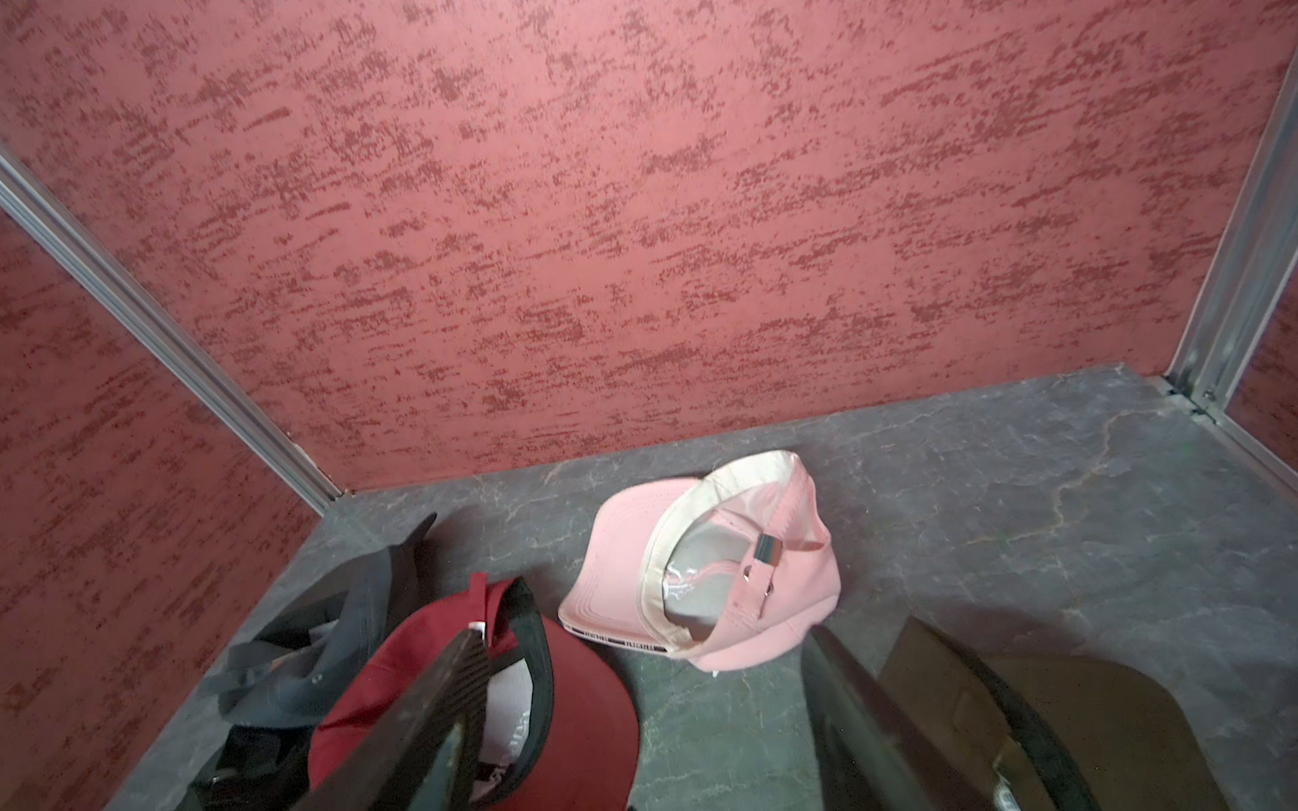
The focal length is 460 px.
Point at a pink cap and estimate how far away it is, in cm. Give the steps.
Pixel: (710, 570)
Endpoints: (559, 611), (829, 539)
Size in pixels = √((829 - 559)² + (611 - 539)²) = 279 px
True size ≈ 26.2 cm
Depth = focal length × true size / size in pixels = 460 × 26.2 / 279 = 43.2 cm
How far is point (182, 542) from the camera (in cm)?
63.5
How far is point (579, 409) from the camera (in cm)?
62.3
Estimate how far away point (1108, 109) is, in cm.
36.1
